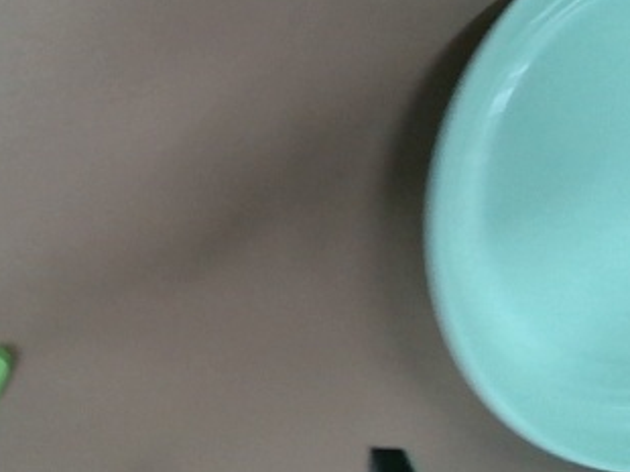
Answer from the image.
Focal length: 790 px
I'd like the distance from the camera to pixel x=456, y=371.
1. 9.1 centimeters 2. 16.3 centimeters 3. 29.2 centimeters 4. 5.1 centimeters
3
What's the z-distance of pixel x=425, y=324 from the camera?
1. 28.4 centimeters 2. 60.1 centimeters
1
How far is pixel x=21, y=173 from pixel x=177, y=208?
1. 22.9 centimeters 2. 10.7 centimeters 3. 49.1 centimeters 4. 5.0 centimeters
4
Which is the far one, pixel x=21, y=173 or pixel x=624, y=216?
1. pixel x=624, y=216 2. pixel x=21, y=173
1
is pixel x=521, y=458 more distant from the lens than pixel x=342, y=263
1. Yes 2. No
1
Where along the depth axis is pixel x=177, y=208, counting from the camera?
1. 25.0 centimeters 2. 52.4 centimeters 3. 12.0 centimeters
1
